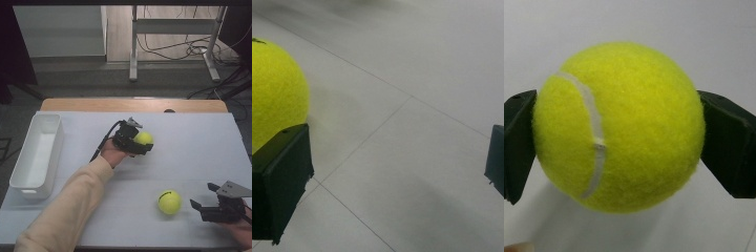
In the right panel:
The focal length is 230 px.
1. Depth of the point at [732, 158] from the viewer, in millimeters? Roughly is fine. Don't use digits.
eighty-six millimetres
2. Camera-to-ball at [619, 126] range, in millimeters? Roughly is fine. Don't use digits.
sixty-three millimetres
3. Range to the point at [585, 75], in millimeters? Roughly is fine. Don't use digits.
sixty-eight millimetres
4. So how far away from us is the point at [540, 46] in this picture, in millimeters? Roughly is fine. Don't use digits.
one hundred eighty-eight millimetres
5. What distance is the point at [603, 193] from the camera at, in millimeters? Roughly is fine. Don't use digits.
seventy-one millimetres
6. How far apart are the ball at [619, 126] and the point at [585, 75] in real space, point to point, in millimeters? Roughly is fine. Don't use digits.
nineteen millimetres
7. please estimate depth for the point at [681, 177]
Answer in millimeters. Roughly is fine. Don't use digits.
seventy-six millimetres
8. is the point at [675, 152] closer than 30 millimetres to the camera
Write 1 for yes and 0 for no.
0
